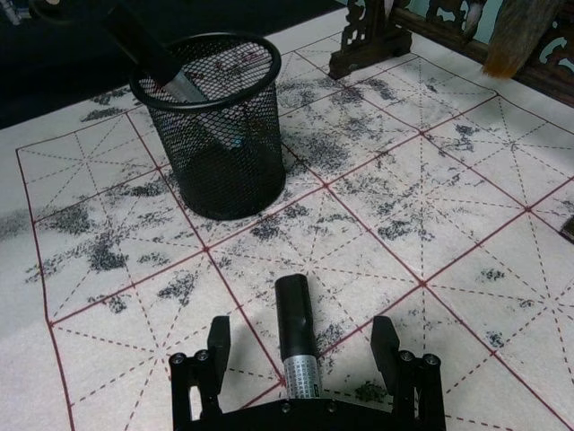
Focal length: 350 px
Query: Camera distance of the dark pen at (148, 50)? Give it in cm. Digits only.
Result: 19.9
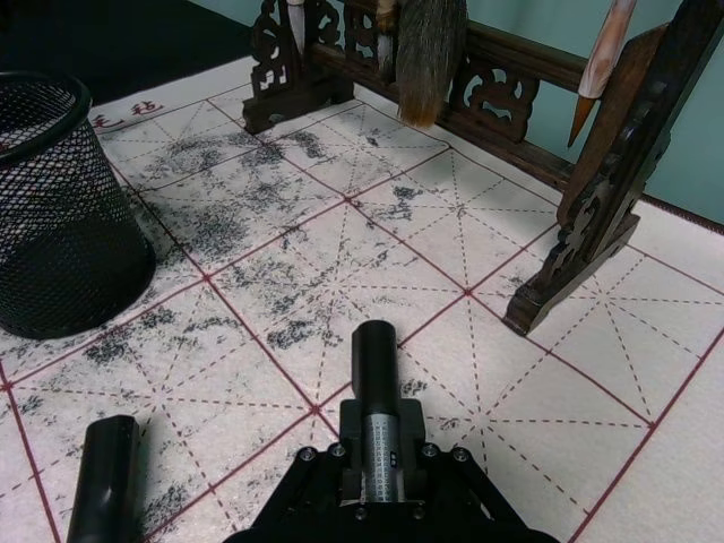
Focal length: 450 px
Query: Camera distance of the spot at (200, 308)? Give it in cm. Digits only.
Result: 23.0
